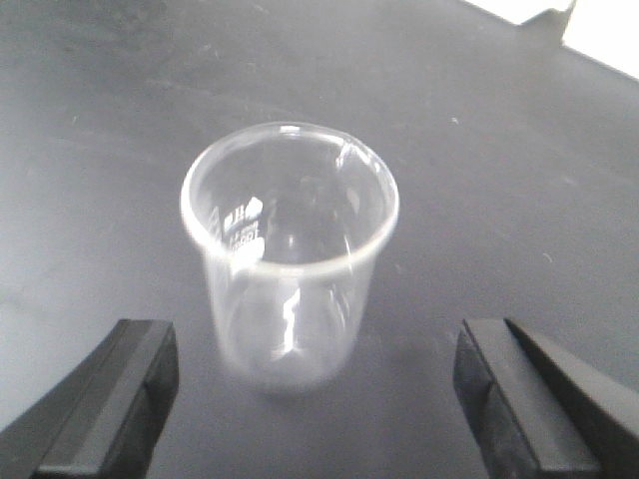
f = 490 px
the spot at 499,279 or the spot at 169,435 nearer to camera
the spot at 169,435
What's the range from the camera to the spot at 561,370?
84 millimeters
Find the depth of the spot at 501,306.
201 millimeters
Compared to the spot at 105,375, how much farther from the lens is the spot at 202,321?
98 millimeters
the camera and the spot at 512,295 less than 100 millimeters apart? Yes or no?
no
